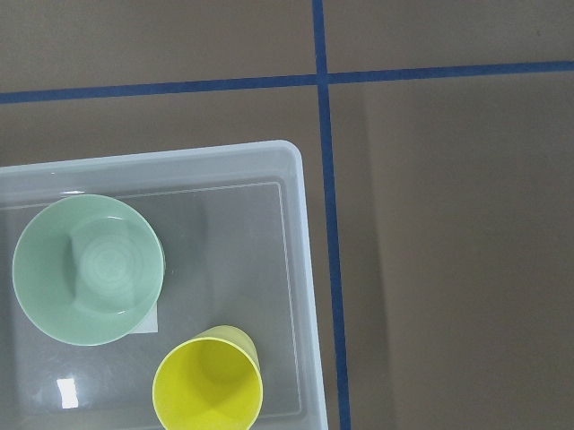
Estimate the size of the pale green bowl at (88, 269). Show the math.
Real size ≈ 12.6 cm
Edge pixels: (34, 217), (141, 323)
Size in pixels = √((141 - 34)² + (323 - 217)²) = 151 px
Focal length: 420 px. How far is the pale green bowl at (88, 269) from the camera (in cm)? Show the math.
Distance = focal length · real size / size in pixels = 420 · 12.6 / 151 = 35.0 cm
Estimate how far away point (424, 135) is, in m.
0.385
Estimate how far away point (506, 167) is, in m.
0.385
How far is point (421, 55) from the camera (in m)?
0.387
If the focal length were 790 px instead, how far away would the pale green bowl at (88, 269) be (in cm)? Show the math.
Distance = focal length · real size / size in pixels = 790 · 12.6 / 151 = 65.9 cm
